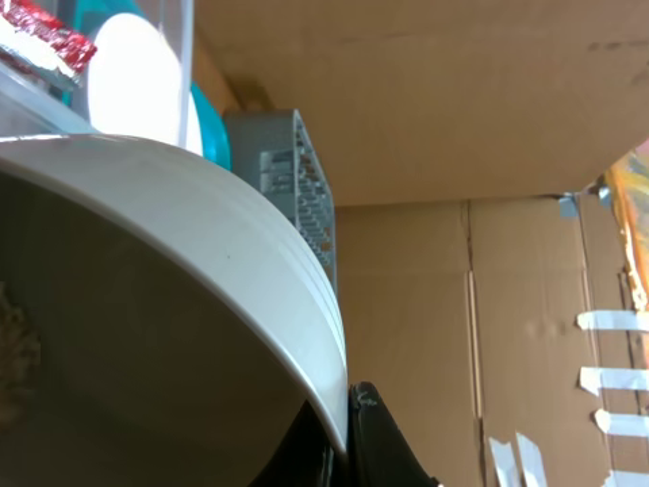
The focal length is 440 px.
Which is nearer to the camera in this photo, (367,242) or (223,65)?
(223,65)

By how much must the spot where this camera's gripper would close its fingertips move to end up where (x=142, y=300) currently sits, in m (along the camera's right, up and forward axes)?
(-0.054, 0.018, 0.030)

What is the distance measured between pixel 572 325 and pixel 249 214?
1.253 meters

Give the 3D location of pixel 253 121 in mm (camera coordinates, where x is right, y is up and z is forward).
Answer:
(-100, 173, 629)

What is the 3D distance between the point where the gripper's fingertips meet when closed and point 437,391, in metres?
1.150

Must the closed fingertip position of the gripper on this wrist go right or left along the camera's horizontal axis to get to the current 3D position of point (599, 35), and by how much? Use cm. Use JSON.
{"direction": "right", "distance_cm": 36.3}

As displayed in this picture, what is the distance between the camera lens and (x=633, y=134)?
0.825 metres

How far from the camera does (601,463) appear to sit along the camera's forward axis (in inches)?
41.56

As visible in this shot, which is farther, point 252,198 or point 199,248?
point 252,198

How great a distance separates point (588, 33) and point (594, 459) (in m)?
1.015

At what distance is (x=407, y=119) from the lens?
0.772 m

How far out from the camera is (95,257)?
0.386 ft

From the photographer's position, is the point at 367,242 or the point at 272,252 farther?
the point at 367,242

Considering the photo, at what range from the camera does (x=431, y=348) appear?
1174 mm

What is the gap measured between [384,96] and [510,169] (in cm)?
44.0

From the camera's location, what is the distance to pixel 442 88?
681mm

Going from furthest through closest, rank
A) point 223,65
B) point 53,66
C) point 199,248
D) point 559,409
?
point 559,409
point 223,65
point 53,66
point 199,248

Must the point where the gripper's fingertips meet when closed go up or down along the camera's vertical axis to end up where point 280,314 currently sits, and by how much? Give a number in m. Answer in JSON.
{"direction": "up", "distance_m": 0.022}

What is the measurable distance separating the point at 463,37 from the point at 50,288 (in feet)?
1.927

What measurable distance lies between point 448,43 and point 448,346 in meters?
0.819

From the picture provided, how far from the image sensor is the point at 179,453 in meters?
0.131

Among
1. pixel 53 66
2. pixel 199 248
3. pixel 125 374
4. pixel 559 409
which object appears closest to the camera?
pixel 199 248

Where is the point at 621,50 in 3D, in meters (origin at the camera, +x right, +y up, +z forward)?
(0.415, 0.270, 0.591)

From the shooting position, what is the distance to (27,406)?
119 millimetres

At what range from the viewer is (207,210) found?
0.077 m

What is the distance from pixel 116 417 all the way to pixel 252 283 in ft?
0.295

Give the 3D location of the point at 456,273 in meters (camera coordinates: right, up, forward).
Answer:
(0.366, -0.085, 1.203)
